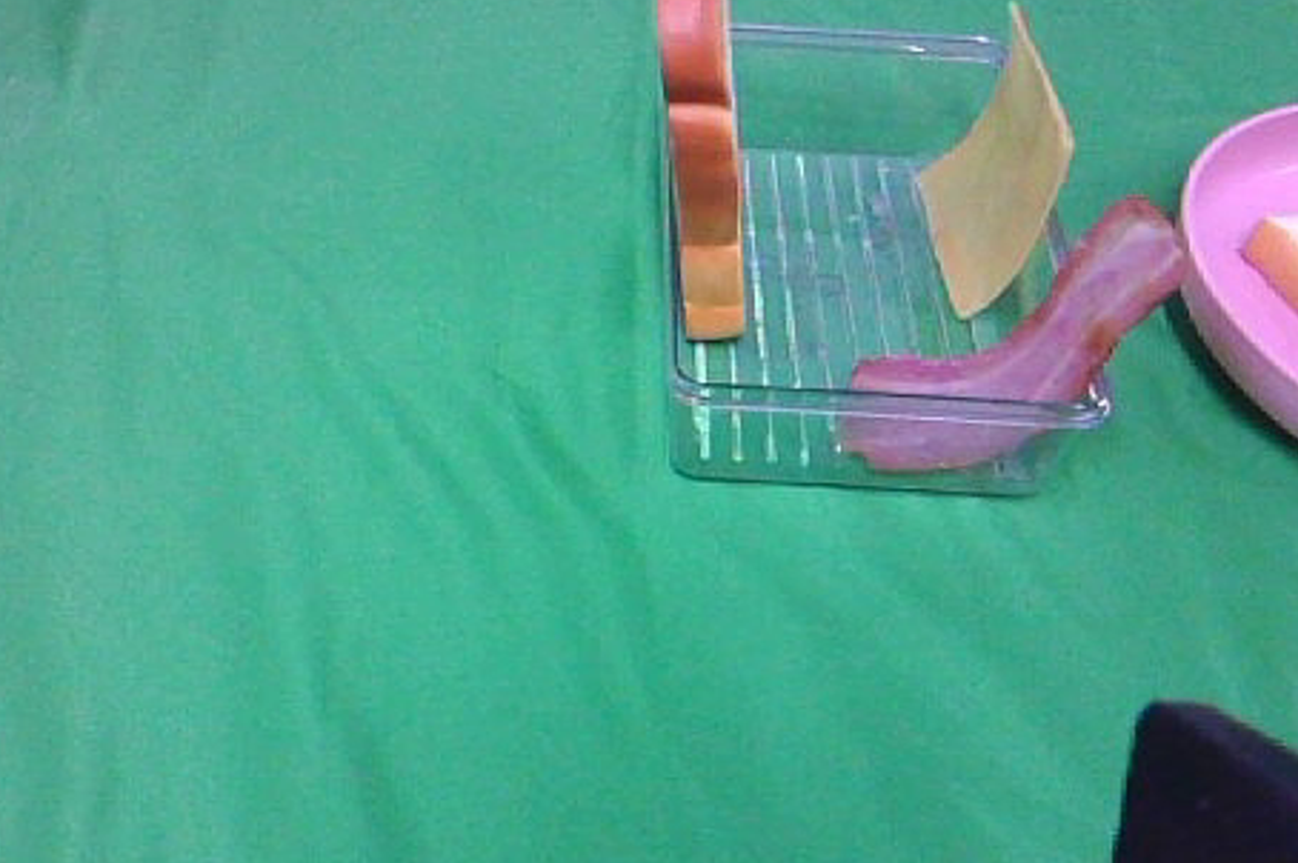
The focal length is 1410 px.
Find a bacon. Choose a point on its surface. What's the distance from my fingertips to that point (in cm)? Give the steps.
Where the fingertips would meet: at (548, 810), depth ≈ 12.1 cm
Bacon: at (1122, 267), depth ≈ 43.0 cm
Forward = object depth - fingertip depth = 43.0 - 12.1 = 30.9 cm
Right of the fingertips ≈ 17.4 cm
Down from the fingertips ≈ -8.4 cm
Straight-line distance = √(forward² + right² + down²) = √(30.9² + 17.4² + (-8.4)²) = 36.4 cm
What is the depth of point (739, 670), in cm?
41.8
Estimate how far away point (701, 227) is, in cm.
46.3
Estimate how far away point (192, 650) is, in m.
0.412
